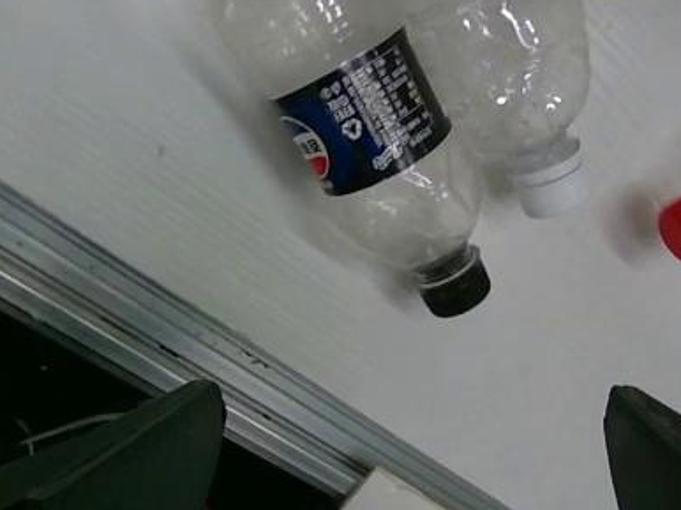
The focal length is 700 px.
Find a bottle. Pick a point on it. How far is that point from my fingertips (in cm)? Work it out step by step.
Where the fingertips would meet: pixel (409, 398), depth ~ 14.9 cm
Bottle: pixel (304, 13), depth ~ 22.4 cm
Ahead = object depth - fingertip depth = 22.4 - 14.9 = 7.5 cm
Right of the fingertips ~ -3.7 cm
Down from the fingertips ~ -11.7 cm
Straight-line distance = sqrt(ahead**2 + right**2 + down**2) = sqrt(7.5**2 + (-3.7)**2 + (-11.7)**2) = 14.4 cm
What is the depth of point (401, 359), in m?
0.33
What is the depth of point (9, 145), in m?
0.26
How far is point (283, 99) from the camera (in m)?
0.24
